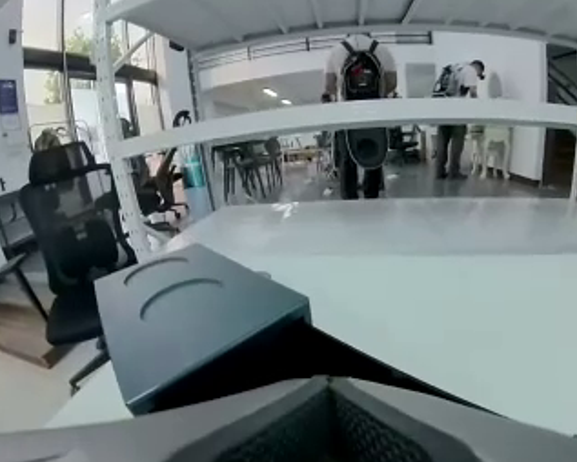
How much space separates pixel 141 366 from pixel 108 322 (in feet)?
0.26

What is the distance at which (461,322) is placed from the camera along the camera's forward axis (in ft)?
0.82

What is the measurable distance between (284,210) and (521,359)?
110.8cm

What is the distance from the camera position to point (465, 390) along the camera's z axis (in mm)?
178

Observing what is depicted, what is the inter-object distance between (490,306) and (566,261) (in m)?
0.21

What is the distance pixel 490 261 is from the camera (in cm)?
35.1

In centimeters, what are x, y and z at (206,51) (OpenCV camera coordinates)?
(-39.8, -83.0, 115.6)

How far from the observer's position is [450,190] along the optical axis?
2.81m

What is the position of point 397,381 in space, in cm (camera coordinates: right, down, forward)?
(6.6, 9.4, 14.7)

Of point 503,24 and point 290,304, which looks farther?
point 503,24

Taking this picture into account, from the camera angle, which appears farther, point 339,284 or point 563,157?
point 563,157

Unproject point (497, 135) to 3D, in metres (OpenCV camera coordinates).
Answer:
(2.807, -1.359, 2.997)

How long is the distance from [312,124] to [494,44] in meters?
4.17

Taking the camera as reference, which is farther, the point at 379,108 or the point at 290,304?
the point at 379,108

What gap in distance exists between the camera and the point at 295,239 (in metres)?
0.92

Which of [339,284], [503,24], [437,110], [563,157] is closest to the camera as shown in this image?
[339,284]

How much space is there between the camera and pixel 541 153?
2347 mm

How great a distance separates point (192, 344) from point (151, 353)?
0.097 feet

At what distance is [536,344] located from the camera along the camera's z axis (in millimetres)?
193

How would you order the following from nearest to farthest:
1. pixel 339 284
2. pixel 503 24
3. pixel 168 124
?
pixel 339 284, pixel 503 24, pixel 168 124

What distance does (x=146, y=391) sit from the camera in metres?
0.14

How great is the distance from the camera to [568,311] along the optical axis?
8.51 inches

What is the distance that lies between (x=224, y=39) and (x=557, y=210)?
1699 millimetres
